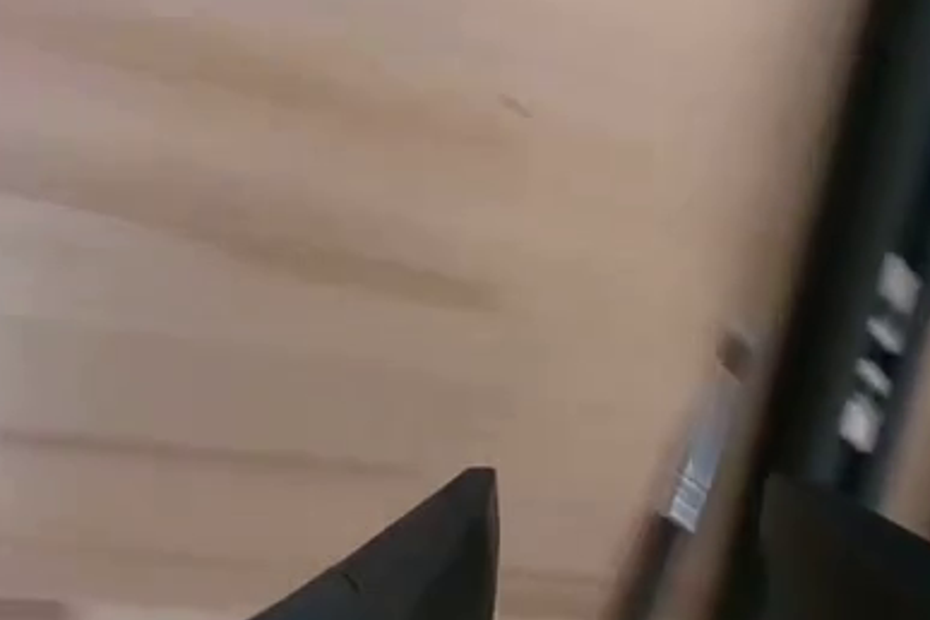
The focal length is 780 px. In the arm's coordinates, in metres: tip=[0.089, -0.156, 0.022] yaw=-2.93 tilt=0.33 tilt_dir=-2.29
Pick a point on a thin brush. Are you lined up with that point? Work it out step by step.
Thin brush: pixel (686, 481)
Going straight down, the gripper lands at: (573, 481)
Gap right in the image ≈ 0.023 m
Gap up in the image ≈ -0.002 m
Image right, in the arm's axes = (cos(yaw), sin(yaw)) = (cos(-2.93), sin(-2.93)) = (-0.978, -0.210)
Image up, in the arm's axes = (-sin(yaw), cos(yaw)) = (0.210, -0.978)
Move = gap right × image right + gap up × image up = 0.023 × (-0.978, -0.210) + (-0.002) × (0.210, -0.978) = (-0.023, -0.003) m
Goal = tip + move = (0.089, -0.156) + (-0.023, -0.003) = (0.066, -0.159) m
Distance to move = √((-0.023)² + (-0.003)²) = 0.023 m
Lined up (within 0.02 m)? 0.023 ≥ 0.02, so no
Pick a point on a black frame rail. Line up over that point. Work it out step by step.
Black frame rail: pixel (880, 243)
Going straight down, the gripper lands at: (573, 481)
Gap right in the image ≈ 0.052 m
Gap up in the image ≈ 0.043 m
Image right, in the arm's axes = (cos(yaw), sin(yaw)) = (cos(-2.93), sin(-2.93)) = (-0.978, -0.210)
Image up, in the arm's axes = (-sin(yaw), cos(yaw)) = (0.210, -0.978)
Move = gap right × image right + gap up × image up = 0.052 × (-0.978, -0.210) + 0.043 × (0.210, -0.978) = (-0.042, -0.053) m
Goal = tip + move = (0.089, -0.156) + (-0.042, -0.053) = (0.047, -0.209) m
Distance to move = √((-0.042)² + (-0.053)²) = 0.068 m
Lined up before moving (within 0.02 m)? 0.068 ≥ 0.02, so no
